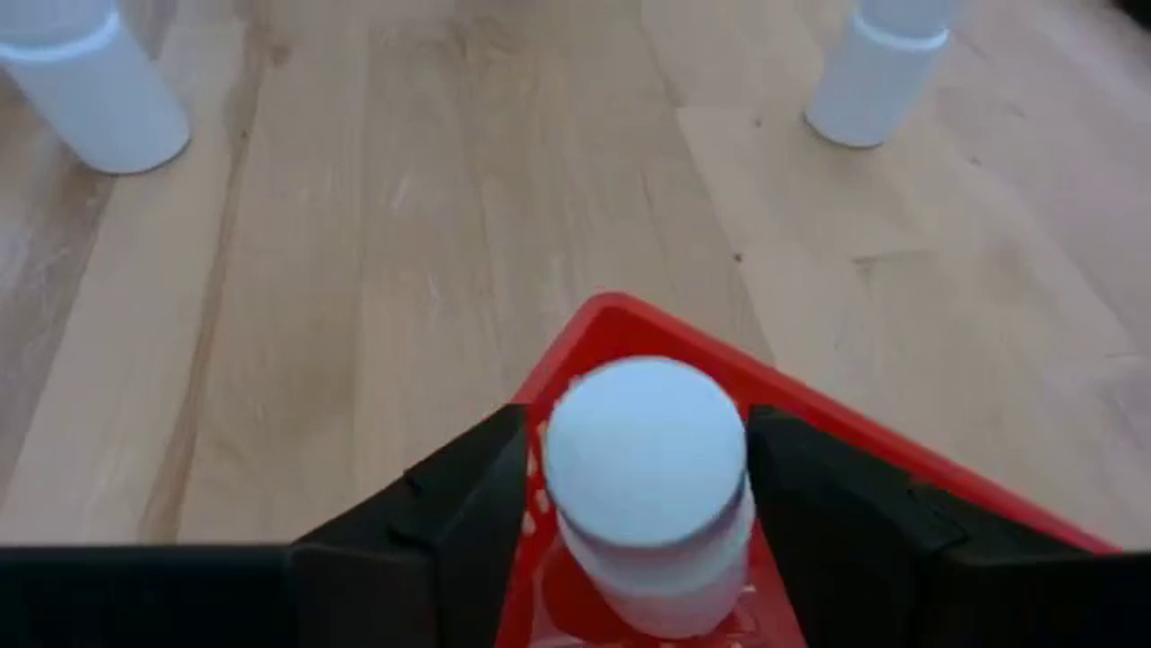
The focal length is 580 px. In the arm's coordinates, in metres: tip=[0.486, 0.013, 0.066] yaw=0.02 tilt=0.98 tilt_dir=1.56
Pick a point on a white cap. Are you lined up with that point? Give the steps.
White cap: pixel (644, 447)
Where the gripper would land if lowered vertically: (632, 425)
Offset right in the image ≈ 0.001 m
Offset up in the image ≈ -0.007 m
Image right, in the arm's axes = (cos(yaw), sin(yaw)) = (cos(0.02), sin(0.02)) = (1.000, 0.020)
Image up, in the arm's axes = (-sin(yaw), cos(yaw)) = (-0.020, 1.000)
Move = offset right * image right + offset up * image up = 0.001 * (1.000, 0.020) + (-0.007) * (-0.020, 1.000) = (0.001, -0.007) m
Target = tip + move = (0.486, 0.013) + (0.001, -0.007) = (0.487, 0.006) m
Length of the move = sqrt(0.001^2 + (-0.007)^2) = 0.007 m
Lined up (within 0.02 m)? 0.007 < 0.02, so yes
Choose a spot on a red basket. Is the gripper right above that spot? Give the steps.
Red basket: pixel (617, 330)
Where the gripper would land if lowered vertically: (632, 425)
Offset right in the image ≈ 0.000 m
Offset up in the image ≈ 0.032 m
Image right, in the arm's axes = (cos(yaw), sin(yaw)) = (cos(0.02), sin(0.02)) = (1.000, 0.020)
Image up, in the arm's axes = (-sin(yaw), cos(yaw)) = (-0.020, 1.000)
Move = offset right * image right + offset up * image up = 0.000 * (1.000, 0.020) + 0.032 * (-0.020, 1.000) = (-0.001, 0.032) m
Target = tip + move = (0.486, 0.013) + (-0.001, 0.032) = (0.485, 0.045) m
Length of the move = sqrt((-0.001)^2 + 0.032^2) = 0.032 m
Lined up (within 0.02 m)? 0.032 >= 0.02, so no
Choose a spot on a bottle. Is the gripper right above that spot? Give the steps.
Bottle: pixel (882, 60)
Where the gripper would land if lowered vertically: (632, 425)
Offset right in the image ≈ 0.112 m
Offset up in the image ≈ 0.171 m
Image right, in the arm's axes = (cos(yaw), sin(yaw)) = (cos(0.02), sin(0.02)) = (1.000, 0.020)
Image up, in the arm's axes = (-sin(yaw), cos(yaw)) = (-0.020, 1.000)
Move = offset right * image right + offset up * image up = 0.112 * (1.000, 0.020) + 0.171 * (-0.020, 1.000) = (0.109, 0.173) m
Target = tip + move = (0.486, 0.013) + (0.109, 0.173) = (0.595, 0.186) m
Length of the move = sqrt(0.109^2 + 0.173^2) = 0.204 m
Lined up (within 0.02 m)? 0.204 >= 0.02, so no
